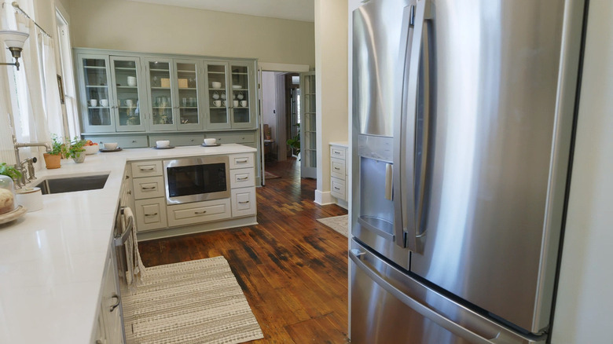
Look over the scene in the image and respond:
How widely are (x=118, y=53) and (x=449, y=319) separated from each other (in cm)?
512

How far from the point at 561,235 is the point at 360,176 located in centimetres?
80

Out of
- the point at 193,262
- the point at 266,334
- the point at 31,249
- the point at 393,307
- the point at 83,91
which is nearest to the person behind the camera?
the point at 31,249

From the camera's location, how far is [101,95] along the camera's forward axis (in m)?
4.80

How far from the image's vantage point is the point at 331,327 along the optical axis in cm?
204

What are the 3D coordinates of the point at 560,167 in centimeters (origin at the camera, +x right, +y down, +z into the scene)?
(61, -1, 85)

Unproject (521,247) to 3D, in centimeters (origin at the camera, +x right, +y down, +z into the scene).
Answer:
(57, 20, 93)

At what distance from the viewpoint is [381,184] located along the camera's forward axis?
4.65 feet

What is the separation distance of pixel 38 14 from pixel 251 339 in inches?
122

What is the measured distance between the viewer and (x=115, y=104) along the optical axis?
4.82 m

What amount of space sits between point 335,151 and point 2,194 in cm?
355

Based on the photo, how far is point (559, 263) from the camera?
90cm

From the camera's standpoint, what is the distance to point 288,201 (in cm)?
494

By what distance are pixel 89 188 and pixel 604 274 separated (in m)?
2.80

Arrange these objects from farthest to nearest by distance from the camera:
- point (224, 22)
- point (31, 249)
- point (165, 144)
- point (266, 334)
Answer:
1. point (224, 22)
2. point (165, 144)
3. point (266, 334)
4. point (31, 249)

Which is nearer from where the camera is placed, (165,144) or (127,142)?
(165,144)

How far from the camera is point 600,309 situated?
83 cm

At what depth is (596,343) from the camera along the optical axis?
0.85m

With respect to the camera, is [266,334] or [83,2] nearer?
[266,334]

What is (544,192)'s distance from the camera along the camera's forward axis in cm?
86

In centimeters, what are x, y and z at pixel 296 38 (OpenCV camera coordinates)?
(-17, -238, 628)

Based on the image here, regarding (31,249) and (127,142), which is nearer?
(31,249)

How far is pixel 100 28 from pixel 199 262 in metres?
3.95
